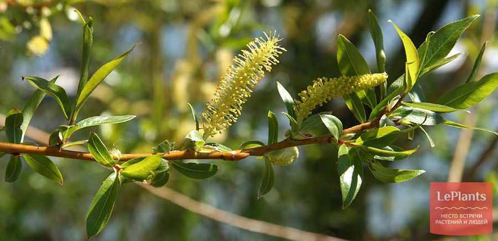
1. I need the length of the yellow flower spike located at 240,83.
a) 9.8 cm
b) 4.6 cm
b
2. Can you estimate how wide the yellow flower spike located at 240,83 actually is?
1.1 cm
3. In this picture, how far from the camera is the green leaf located at 86,50?
a) 26.7 cm
b) 49.0 cm
a
